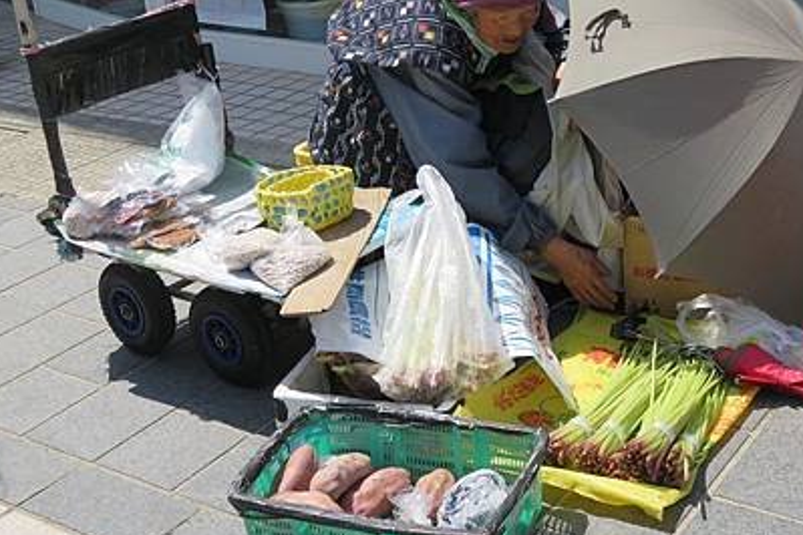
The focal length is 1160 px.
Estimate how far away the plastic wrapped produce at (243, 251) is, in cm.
361.9
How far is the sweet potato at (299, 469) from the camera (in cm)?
308.6
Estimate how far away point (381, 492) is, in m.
2.984
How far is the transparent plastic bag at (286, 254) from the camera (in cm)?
352.0
